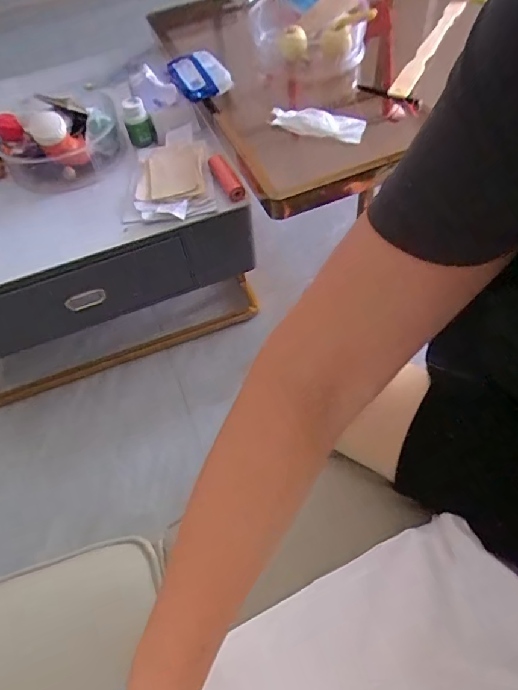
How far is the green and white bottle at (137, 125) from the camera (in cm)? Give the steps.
Endpoints: (129, 97), (147, 147)
True size ≈ 10.3 cm
Size in the image = √((147 - 129)² + (147 - 97)²) = 53 px
Focal length ≈ 470 px
Depth = focal length · true size / size in the image = 470 · 10.3 / 53 = 91.3 cm
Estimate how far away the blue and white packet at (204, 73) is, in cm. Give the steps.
Endpoints: (174, 84), (225, 68)
True size ≈ 10.7 cm
Size in the image = √((225 - 174)² + (84 - 68)²) = 53 px
Depth = focal length · true size / size in the image = 470 · 10.7 / 53 = 94.9 cm
